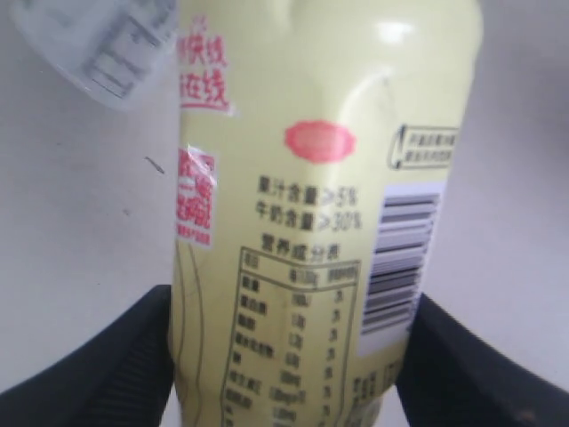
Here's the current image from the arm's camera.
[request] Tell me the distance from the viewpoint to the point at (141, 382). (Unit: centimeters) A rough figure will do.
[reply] Approx. 9 cm
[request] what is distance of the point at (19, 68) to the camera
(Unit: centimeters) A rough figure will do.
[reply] Approx. 26 cm
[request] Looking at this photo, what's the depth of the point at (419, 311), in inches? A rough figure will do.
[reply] Approx. 4 in
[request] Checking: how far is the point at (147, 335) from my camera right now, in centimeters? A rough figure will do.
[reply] Approx. 9 cm
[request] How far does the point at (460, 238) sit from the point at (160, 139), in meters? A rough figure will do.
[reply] Approx. 0.18 m
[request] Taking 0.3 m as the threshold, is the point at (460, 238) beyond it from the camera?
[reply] No
